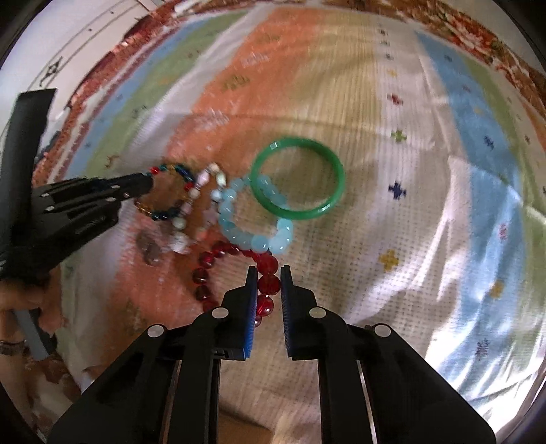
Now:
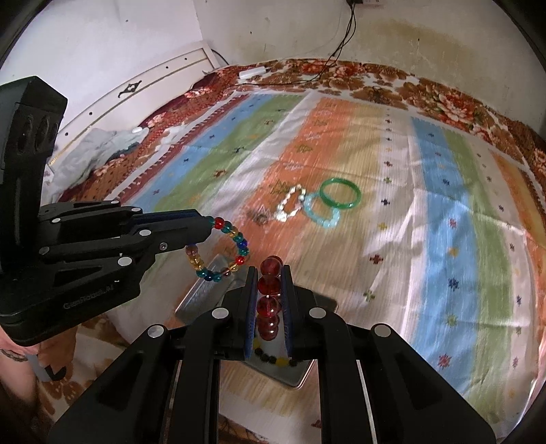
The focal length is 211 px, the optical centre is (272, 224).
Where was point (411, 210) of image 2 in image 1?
[446, 209]
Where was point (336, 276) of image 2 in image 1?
[284, 375]
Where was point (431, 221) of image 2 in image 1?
[477, 233]
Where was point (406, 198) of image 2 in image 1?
[438, 180]
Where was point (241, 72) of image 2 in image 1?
[177, 5]
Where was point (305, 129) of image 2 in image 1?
[244, 51]
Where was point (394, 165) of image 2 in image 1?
[407, 103]
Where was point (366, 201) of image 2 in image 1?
[356, 190]
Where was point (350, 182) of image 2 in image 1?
[320, 146]
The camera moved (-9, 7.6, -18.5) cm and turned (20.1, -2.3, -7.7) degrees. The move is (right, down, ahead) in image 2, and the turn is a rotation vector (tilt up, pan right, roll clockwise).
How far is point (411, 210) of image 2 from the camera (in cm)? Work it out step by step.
Match in image 1: (446, 209)
Lens distortion: too large to triangulate
Depth ≈ 30.3 cm
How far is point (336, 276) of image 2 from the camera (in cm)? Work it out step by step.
Match in image 1: (284, 375)
Lens distortion: too large to triangulate
Depth ≈ 26.2 cm
